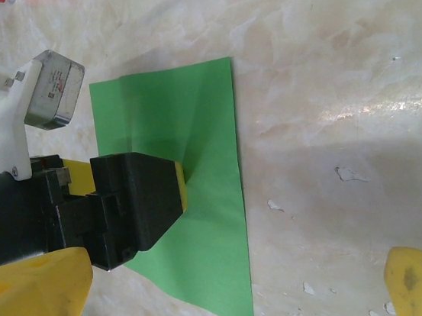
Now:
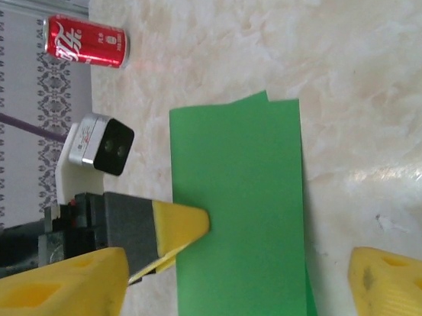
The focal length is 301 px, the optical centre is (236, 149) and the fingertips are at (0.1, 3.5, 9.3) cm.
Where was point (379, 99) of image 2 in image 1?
[341, 39]
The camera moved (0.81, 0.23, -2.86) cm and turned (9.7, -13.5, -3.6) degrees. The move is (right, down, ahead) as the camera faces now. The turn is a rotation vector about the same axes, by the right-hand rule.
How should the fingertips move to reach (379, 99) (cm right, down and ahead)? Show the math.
In image 1: (341, 39)
Lens distortion: small
Corrected for the turn = (341, 39) rotated by (-9.7, 13.5, 3.6) degrees = (428, 94)
Shift in x = 428 − 379 = 49 px
Pixels from centre = 428 − 236 = 192 px
Depth = (focal length × move right − pixels from centre × move ahead) ÷ shift = (301 × 0.81 − 192 × (-2.86)) ÷ 49 = (243.81 − (-549.12)) ÷ 49 = 792.93 ÷ 49 = 16.2 cm
Right of the camera = (x − centre x) × depth ÷ focal length = (379 − 236) × 16.2 ÷ 301 = 7.7 cm
Down from the camera = (y − centre y) × depth ÷ focal length = (99 − 149) × 16.2 ÷ 301 = -2.7 cm
Offset = (right, down, depth) − fingertips = (7.7, -2.7, 16.2) − (0.1, 3.5, 9.3) = (7.6, -6.2, 6.9) cm
Is that point where the fingertips would close? no
